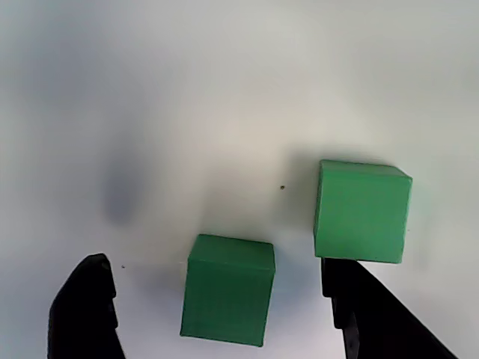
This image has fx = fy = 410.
How wide is the cube at x=230, y=274, for grasping purposes? Give it in cm.
Answer: Approximately 2.0 cm
